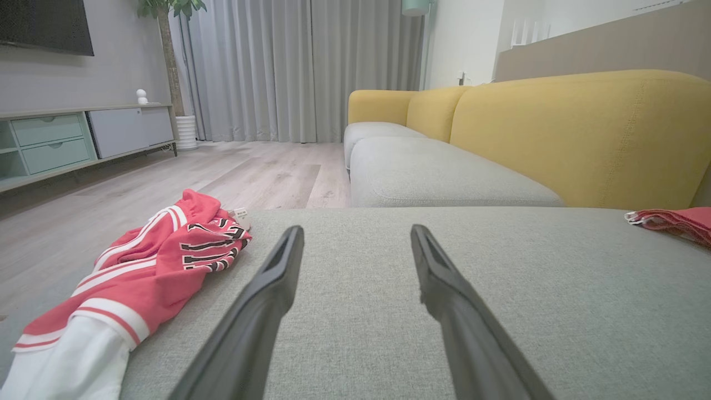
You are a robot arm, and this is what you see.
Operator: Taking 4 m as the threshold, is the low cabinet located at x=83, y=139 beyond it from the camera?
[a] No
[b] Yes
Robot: [a] No
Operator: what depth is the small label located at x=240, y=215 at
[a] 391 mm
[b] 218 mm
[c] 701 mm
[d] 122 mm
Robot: [a] 391 mm
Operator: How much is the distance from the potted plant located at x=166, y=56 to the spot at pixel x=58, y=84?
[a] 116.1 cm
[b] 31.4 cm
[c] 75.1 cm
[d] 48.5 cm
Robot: [a] 116.1 cm
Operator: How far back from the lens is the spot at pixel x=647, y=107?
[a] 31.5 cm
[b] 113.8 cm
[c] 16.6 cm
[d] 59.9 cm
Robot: [d] 59.9 cm
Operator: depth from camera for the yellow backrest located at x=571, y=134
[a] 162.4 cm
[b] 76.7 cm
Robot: [b] 76.7 cm
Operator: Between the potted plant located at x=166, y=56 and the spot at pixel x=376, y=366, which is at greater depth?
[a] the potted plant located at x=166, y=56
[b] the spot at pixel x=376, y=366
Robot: [a] the potted plant located at x=166, y=56
